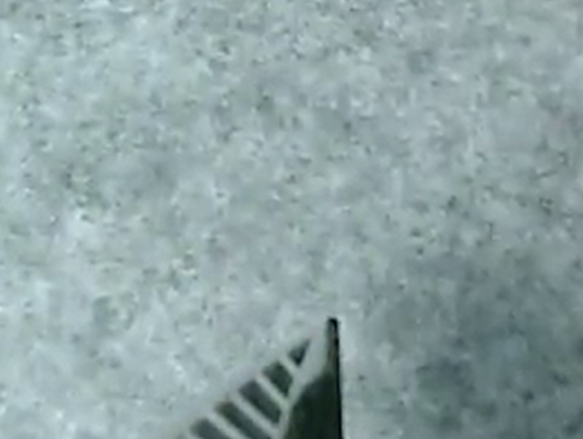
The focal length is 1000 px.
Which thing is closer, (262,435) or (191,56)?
(262,435)

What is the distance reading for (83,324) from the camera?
0.14 meters

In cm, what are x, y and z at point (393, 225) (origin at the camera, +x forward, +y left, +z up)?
(13.5, -1.4, -0.1)

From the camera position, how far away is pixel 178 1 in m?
0.14

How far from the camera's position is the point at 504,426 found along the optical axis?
133 mm

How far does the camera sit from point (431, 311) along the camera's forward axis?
13.4cm

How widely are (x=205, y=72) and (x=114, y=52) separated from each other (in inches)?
0.50

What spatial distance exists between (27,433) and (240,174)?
4.5 cm

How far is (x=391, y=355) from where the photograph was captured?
0.14 m

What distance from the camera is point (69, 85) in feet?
0.47

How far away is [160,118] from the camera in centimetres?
14.0

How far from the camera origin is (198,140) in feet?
0.46

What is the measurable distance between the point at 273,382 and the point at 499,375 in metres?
0.04

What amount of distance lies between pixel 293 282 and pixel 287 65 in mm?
29

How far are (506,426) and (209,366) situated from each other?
4.1 centimetres

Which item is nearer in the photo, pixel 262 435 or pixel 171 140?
pixel 262 435

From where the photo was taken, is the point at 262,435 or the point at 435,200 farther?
the point at 435,200

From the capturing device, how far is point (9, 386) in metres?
0.14

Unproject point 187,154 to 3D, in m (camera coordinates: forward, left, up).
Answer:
(0.140, 0.014, 0.009)

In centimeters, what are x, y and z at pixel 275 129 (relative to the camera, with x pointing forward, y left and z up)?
(13.7, 0.2, 1.2)
